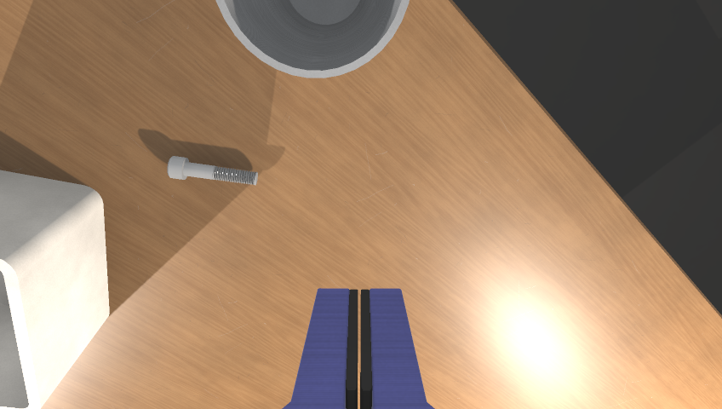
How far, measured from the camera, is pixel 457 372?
0.398 metres

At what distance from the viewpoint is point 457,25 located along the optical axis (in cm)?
25.4

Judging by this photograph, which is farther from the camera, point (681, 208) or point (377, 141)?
point (681, 208)

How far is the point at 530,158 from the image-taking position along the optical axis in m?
0.297

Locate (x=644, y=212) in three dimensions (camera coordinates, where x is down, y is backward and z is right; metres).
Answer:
(0.028, -1.394, 0.972)

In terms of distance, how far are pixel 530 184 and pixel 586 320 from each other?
15.9 cm

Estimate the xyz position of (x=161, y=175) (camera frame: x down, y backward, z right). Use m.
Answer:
(-0.021, -0.293, -0.144)

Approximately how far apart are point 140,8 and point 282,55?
5.36 inches

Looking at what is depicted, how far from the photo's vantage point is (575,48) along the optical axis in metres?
1.140

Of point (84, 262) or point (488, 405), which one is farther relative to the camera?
point (488, 405)

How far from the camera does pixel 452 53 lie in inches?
10.31

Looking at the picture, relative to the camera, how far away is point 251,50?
0.159 m

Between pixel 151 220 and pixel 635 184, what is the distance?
4.882ft

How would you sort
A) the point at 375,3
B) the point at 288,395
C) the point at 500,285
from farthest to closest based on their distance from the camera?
the point at 288,395 > the point at 500,285 > the point at 375,3

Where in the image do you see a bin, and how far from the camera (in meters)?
[48, 283], 0.251 meters

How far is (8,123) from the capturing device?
0.272m

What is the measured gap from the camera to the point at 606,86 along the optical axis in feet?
3.908

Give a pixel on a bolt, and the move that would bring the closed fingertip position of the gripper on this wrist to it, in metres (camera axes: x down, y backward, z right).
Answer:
(208,171), offset (-0.056, -0.162, -0.105)

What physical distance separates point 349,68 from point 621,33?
1277 millimetres
